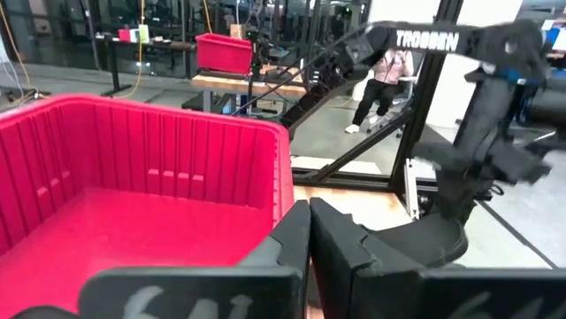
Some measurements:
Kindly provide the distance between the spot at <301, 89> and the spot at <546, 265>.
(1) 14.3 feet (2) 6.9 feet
(2)
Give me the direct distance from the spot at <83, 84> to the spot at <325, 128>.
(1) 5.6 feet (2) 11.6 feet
(2)
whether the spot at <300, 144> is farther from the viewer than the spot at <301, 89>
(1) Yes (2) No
(1)
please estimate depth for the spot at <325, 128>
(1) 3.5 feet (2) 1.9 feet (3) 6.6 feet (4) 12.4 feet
(4)
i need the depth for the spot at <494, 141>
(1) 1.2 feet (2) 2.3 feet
(1)
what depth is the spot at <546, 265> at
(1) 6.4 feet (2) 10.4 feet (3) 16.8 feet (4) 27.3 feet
(1)
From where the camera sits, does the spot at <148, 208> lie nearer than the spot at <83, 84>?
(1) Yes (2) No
(1)
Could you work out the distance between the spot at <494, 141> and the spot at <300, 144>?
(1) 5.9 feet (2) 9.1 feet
(2)
